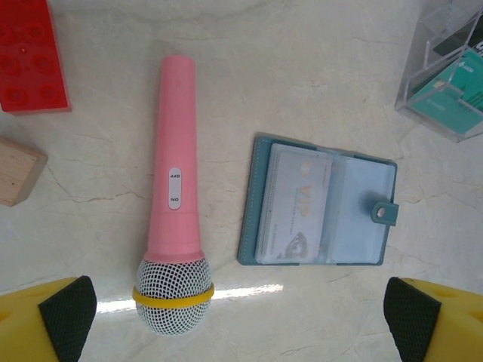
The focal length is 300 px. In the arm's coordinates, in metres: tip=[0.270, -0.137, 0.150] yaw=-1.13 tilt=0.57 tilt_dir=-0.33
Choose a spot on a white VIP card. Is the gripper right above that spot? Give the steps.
White VIP card: pixel (294, 205)
Where the gripper would land: (172, 230)
Error right in the picture: about 0.105 m
Error up in the picture: about 0.006 m
Picture right, in the arm's axes = (cos(yaw), sin(yaw)) = (cos(-1.13), sin(-1.13)) = (0.427, -0.904)
Picture up, in the arm's axes = (-sin(yaw), cos(yaw)) = (0.904, 0.427)
Move = error right * picture right + error up * picture up = 0.105 * (0.427, -0.904) + 0.006 * (0.904, 0.427) = (0.050, -0.092) m
New position = tip + move = (0.270, -0.137) + (0.050, -0.092) = (0.320, -0.229) m
Distance to move = sqrt(0.050^2 + (-0.092)^2) = 0.105 m
Lined up (within 0.02 m)? 0.105 >= 0.02, so no
